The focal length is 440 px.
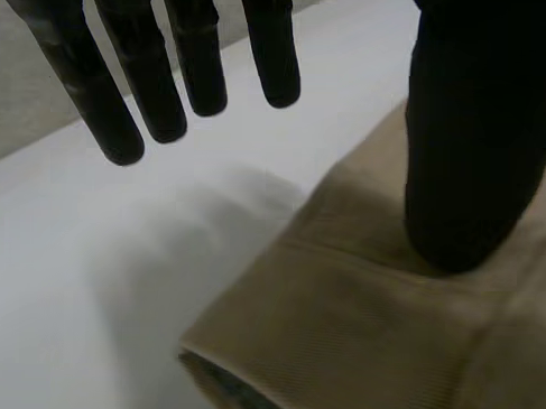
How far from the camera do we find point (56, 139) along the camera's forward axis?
1.634ft

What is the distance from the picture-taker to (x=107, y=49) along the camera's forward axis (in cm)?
52.2

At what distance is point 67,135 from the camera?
1.636ft

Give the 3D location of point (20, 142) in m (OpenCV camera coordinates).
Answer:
(-0.290, -0.071, 0.499)

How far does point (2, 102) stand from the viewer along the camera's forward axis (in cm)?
48.0

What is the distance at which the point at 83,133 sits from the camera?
491mm

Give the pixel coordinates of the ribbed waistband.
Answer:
(378,349)

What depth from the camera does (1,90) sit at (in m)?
0.476

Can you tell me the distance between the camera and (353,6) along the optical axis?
603 millimetres

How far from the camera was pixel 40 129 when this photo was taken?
50.6 centimetres
